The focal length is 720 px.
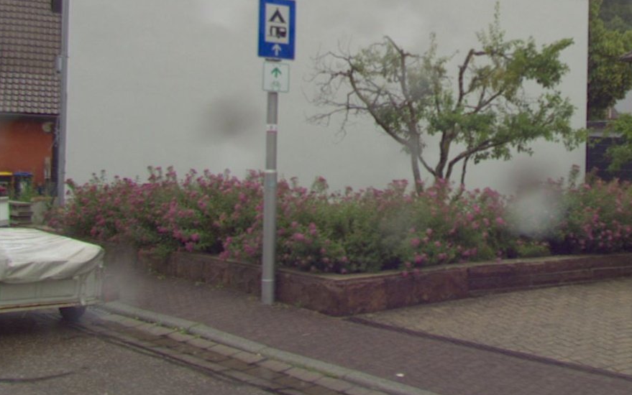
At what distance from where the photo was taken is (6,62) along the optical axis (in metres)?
26.8

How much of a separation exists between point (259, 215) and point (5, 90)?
20.2 m

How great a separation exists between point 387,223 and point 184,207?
2541 millimetres

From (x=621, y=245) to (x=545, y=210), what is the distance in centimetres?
101

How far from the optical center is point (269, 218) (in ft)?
26.5

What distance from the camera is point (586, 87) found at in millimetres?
16241

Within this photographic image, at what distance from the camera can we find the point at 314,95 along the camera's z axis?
14061 mm

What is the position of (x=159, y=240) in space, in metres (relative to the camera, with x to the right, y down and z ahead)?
(-1.92, 0.51, 9.39)

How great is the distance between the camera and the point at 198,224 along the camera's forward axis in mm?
8701

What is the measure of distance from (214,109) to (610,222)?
7698 mm

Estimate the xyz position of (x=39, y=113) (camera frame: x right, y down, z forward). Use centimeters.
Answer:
(-924, -284, 2559)

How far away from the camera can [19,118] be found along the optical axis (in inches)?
1023

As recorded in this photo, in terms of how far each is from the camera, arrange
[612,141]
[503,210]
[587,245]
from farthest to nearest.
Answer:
[612,141], [587,245], [503,210]

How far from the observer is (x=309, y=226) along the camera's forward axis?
23.4ft

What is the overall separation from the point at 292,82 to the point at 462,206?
6.82m

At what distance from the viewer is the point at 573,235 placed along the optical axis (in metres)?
8.78

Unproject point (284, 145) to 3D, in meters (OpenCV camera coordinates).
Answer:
(-0.56, -0.98, 13.94)

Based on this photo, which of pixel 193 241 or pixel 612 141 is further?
pixel 612 141

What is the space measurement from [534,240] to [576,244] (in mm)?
709

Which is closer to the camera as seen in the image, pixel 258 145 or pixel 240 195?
pixel 240 195

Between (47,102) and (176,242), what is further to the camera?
(47,102)

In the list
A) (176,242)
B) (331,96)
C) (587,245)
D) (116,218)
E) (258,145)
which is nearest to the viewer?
(587,245)

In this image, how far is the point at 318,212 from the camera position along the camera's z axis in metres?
7.64
